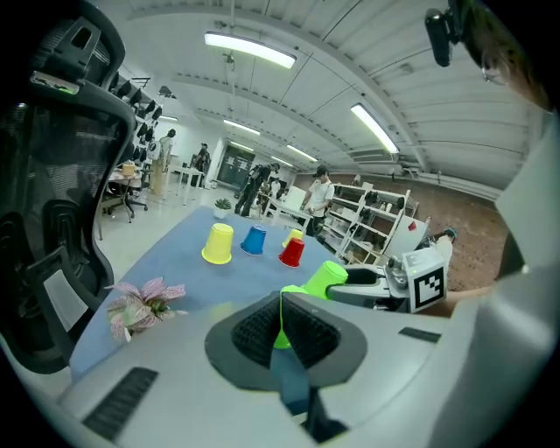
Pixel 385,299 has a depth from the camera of 0.16 m.
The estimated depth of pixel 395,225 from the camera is 2.00 m.
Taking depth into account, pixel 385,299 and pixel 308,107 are 3.39 m apart.
